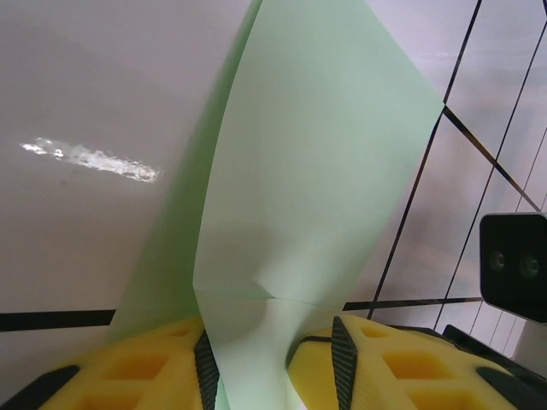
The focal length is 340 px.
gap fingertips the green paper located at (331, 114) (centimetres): 6.9
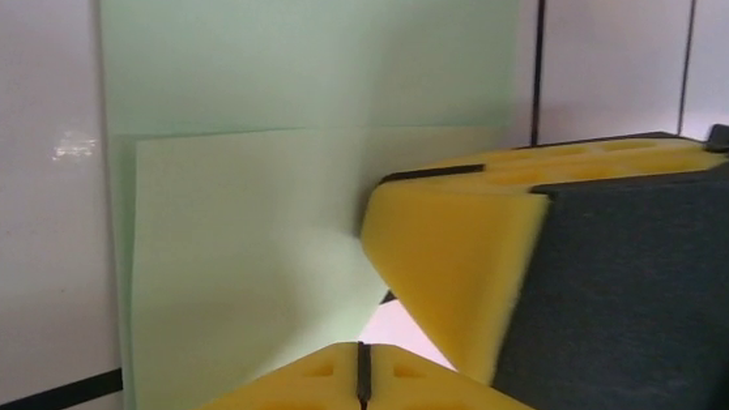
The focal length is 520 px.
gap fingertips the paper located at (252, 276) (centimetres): 2.7
